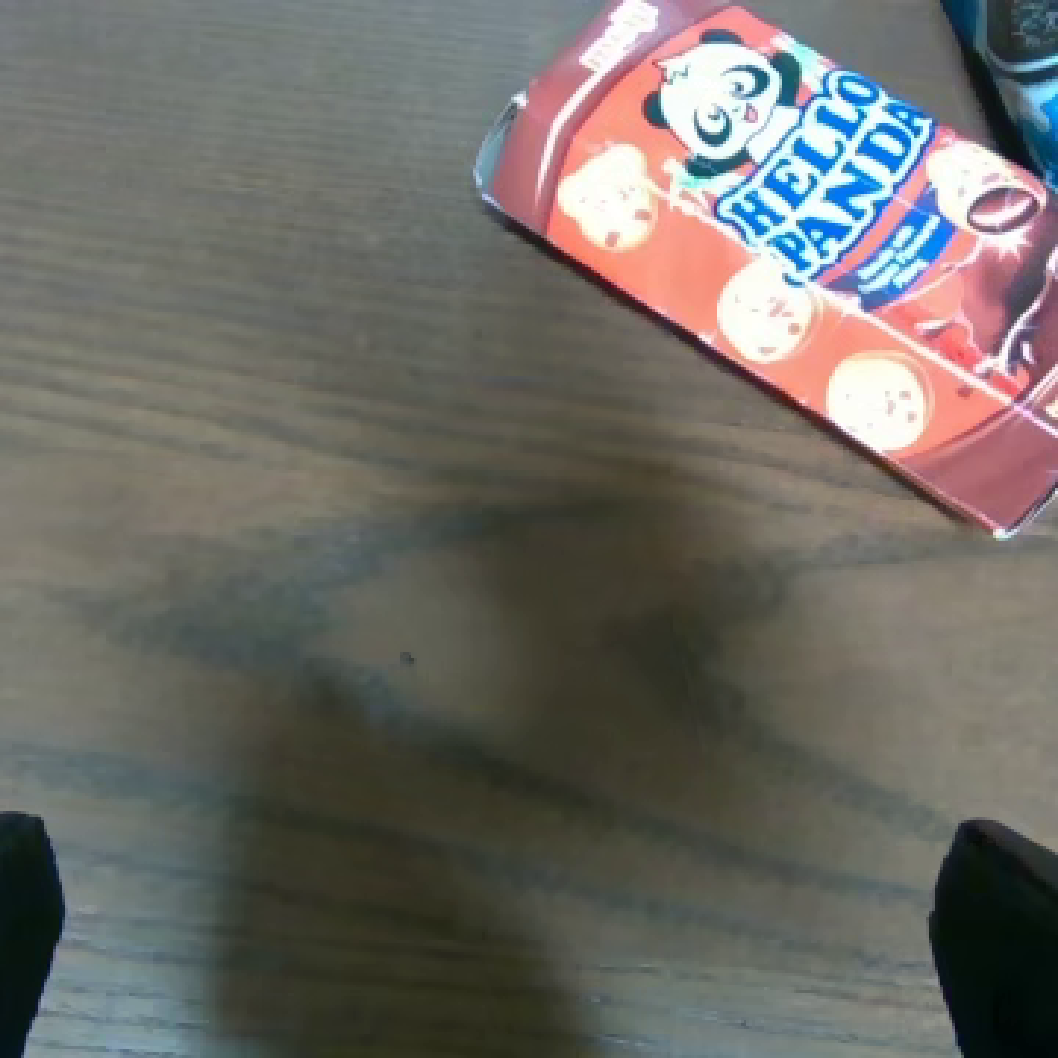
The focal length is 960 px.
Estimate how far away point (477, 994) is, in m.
0.180
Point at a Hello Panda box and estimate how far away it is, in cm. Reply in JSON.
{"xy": [924, 295], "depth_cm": 19.5}
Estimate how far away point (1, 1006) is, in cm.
8.7
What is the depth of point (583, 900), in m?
0.187
